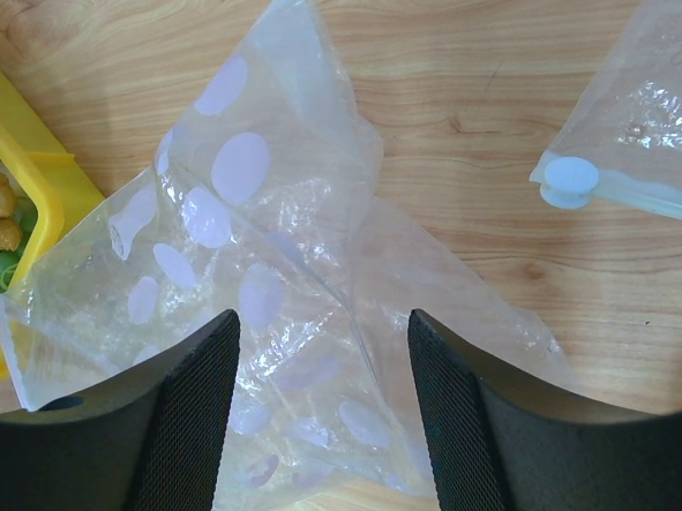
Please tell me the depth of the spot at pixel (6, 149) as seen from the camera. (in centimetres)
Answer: 29.1
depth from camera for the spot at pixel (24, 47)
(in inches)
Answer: 14.3
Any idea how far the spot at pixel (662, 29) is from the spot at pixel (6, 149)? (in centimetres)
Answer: 35.7
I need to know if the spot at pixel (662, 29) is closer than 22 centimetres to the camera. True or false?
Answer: true
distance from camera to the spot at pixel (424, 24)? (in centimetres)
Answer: 22.8
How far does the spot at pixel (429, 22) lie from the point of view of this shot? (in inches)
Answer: 8.9
